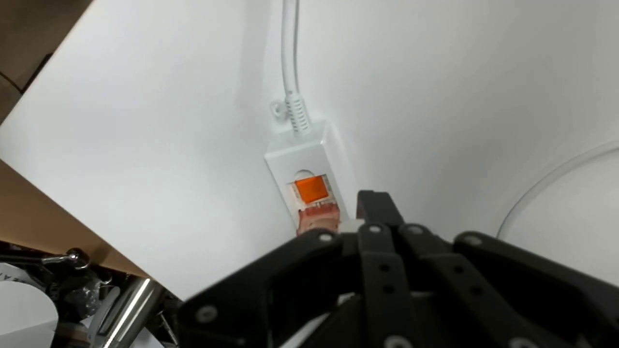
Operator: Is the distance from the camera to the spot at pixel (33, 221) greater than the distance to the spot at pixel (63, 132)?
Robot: yes
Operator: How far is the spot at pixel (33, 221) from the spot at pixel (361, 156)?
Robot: 0.81 m
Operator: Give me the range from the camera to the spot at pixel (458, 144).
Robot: 0.29 m
